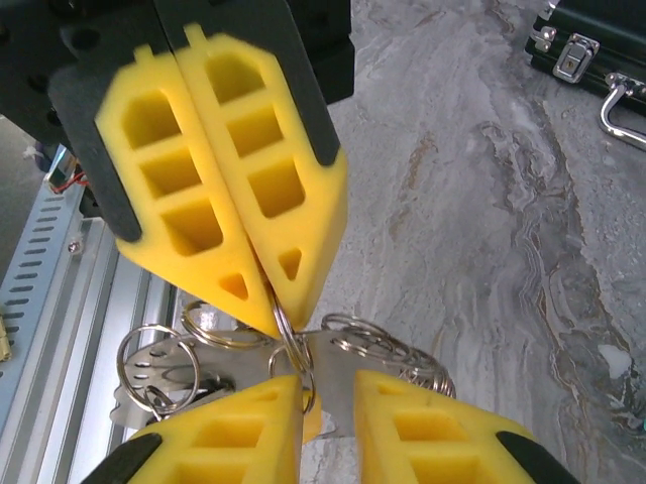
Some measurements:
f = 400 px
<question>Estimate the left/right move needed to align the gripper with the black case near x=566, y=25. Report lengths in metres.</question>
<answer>right by 0.220 metres</answer>
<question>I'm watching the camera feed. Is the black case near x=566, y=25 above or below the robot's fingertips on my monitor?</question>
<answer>above</answer>
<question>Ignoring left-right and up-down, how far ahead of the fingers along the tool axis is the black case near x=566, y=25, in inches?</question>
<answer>13.1 inches</answer>
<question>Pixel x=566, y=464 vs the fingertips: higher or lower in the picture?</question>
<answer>lower</answer>
